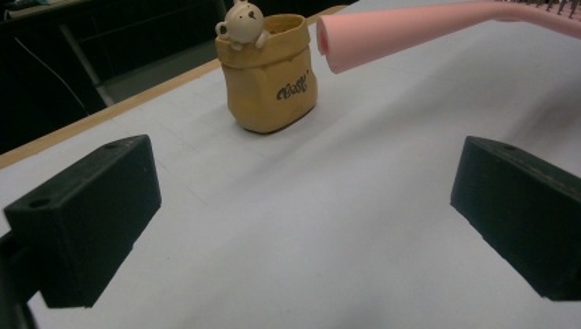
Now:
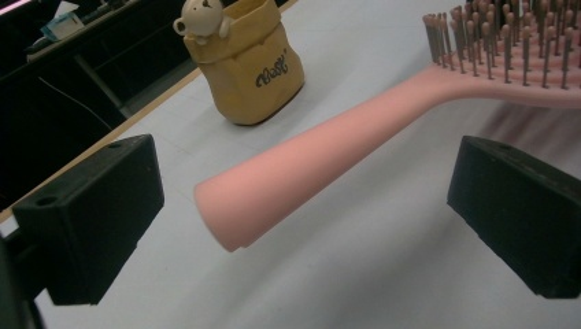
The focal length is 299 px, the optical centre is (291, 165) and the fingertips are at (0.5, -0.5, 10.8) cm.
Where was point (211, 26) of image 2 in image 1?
[250, 36]
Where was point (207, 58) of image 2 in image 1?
[237, 63]
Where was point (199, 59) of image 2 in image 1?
[227, 62]
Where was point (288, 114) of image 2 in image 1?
[299, 130]
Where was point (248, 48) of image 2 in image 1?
[277, 62]
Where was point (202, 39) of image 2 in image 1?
[238, 45]
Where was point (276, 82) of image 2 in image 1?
[294, 98]
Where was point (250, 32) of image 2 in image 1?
[282, 48]
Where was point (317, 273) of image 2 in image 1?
[325, 281]
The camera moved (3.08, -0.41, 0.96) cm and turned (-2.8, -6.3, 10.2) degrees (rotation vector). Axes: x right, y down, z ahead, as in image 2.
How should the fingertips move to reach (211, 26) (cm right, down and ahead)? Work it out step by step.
In image 1: (250, 36)
Lens distortion: small
Corrected for the turn = (250, 36) rotated by (2.8, 6.3, -10.2) degrees = (259, 27)
Shift in x = 259 - 211 = 48 px
Pixels from centre = 259 - 291 = -32 px
Depth = (focal length * move right - pixels from centre * move ahead) / shift = (299 * 3.08 - (-32) * 0.96) / 48 = (920.92 - (-30.72)) / 48 = 951.64 / 48 = 19.8 cm
Right of the camera = (x - centre x) * depth / focal length = (211 - 291) * 19.8 / 299 = -5.3 cm
Down from the camera = (y - centre y) * depth / focal length = (26 - 165) * 19.8 / 299 = -9.2 cm
From the fingertips = (right, down, depth) - fingertips = (-5.3, -9.2, 19.8) - (0.5, -0.5, 10.8) = (-5.8, -8.7, 9.0) cm
If I closed now, would that point be between the fingertips? no
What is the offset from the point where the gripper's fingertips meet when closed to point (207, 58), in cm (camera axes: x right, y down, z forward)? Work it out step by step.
In image 1: (237, 63)
Lens distortion: small
Corrected for the turn = (237, 63) rotated by (2.8, 6.3, -10.2) degrees = (251, 57)
Shift in x = 251 - 207 = 44 px
Pixels from centre = 251 - 291 = -40 px
Depth = (focal length * move right - pixels from centre * move ahead) / shift = (299 * 3.08 - (-40) * 0.96) / 44 = (920.92 - (-38.4)) / 44 = 959.32 / 44 = 21.8 cm
Right of the camera = (x - centre x) * depth / focal length = (207 - 291) * 21.8 / 299 = -6.1 cm
Down from the camera = (y - centre y) * depth / focal length = (58 - 165) * 21.8 / 299 = -7.8 cm
From the fingertips = (right, down, depth) - fingertips = (-6.1, -7.8, 21.8) - (0.5, -0.5, 10.8) = (-6.6, -7.3, 11.0) cm
If I closed now, would that point be between the fingertips? no
